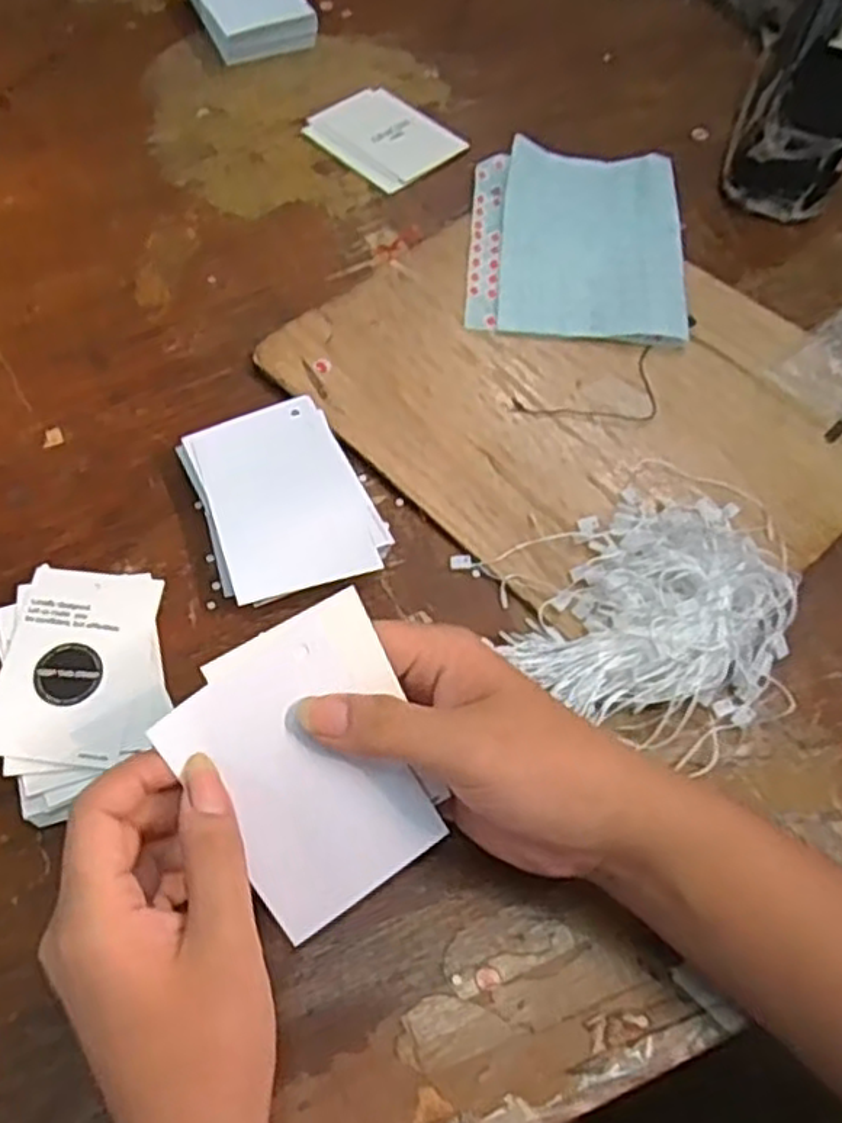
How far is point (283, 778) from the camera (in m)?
0.310
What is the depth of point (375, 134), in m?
0.595
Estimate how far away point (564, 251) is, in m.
0.526
